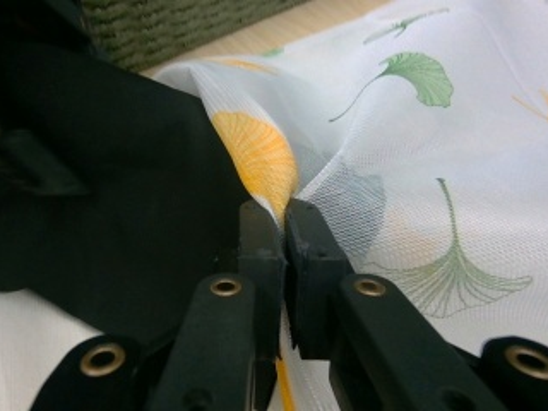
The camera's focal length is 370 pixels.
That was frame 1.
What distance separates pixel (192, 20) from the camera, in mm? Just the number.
273

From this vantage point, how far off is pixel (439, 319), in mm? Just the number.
186

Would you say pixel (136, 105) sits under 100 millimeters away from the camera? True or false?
false

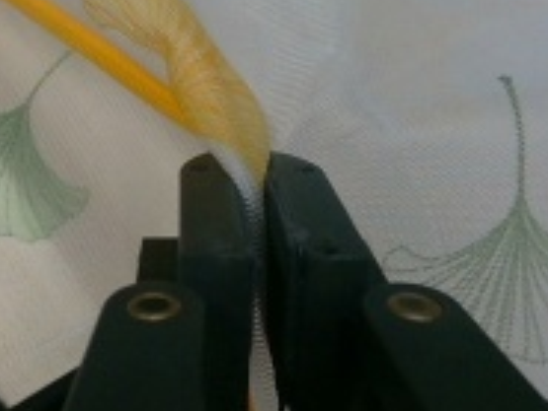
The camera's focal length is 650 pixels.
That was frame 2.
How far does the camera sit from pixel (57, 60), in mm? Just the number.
164

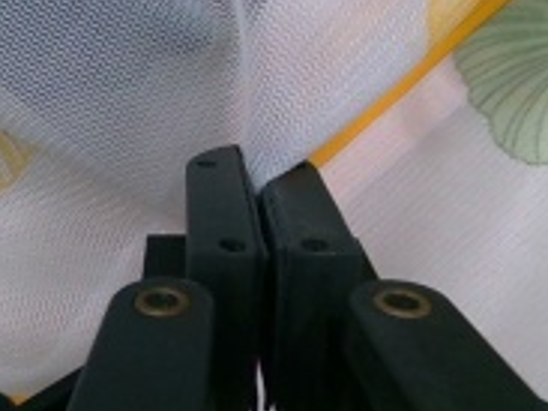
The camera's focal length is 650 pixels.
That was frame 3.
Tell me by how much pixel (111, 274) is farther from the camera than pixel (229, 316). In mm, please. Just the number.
44

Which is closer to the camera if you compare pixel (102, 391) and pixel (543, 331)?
pixel (102, 391)

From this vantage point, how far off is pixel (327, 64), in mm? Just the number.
121

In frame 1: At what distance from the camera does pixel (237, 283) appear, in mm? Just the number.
75

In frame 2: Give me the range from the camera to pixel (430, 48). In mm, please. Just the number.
184

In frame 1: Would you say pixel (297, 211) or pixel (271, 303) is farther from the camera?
pixel (297, 211)

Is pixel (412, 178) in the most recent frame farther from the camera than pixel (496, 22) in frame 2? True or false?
false

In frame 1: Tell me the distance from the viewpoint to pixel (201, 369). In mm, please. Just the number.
53

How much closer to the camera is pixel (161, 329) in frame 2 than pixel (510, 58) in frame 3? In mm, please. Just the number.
70

